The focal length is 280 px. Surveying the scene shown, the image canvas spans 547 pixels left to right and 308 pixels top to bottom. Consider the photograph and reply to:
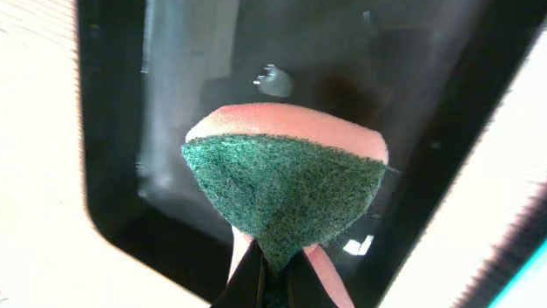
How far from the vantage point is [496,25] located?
106 millimetres

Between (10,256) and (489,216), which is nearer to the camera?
(489,216)

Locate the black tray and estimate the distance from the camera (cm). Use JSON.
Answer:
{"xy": [109, 110], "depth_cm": 17.5}

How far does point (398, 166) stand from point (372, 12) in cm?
7.4

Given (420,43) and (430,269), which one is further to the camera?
(430,269)

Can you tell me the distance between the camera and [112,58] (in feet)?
0.535

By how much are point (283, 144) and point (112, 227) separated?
0.184 meters

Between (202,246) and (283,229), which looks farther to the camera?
(202,246)

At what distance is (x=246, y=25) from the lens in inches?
5.97

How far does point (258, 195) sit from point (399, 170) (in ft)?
0.318

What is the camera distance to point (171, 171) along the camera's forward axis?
20.7 centimetres

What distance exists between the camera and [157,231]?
0.209m

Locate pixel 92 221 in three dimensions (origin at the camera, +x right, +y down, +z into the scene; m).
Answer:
(-0.125, 0.046, 0.194)

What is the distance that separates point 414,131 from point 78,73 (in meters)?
0.176

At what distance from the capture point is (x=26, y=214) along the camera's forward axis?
1.037ft

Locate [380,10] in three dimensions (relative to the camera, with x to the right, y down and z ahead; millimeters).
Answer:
(48, -64, 126)

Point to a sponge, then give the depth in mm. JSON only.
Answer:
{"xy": [287, 185], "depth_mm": 73}

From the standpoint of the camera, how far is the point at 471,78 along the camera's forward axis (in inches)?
4.37

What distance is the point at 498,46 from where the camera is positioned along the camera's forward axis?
9.9cm
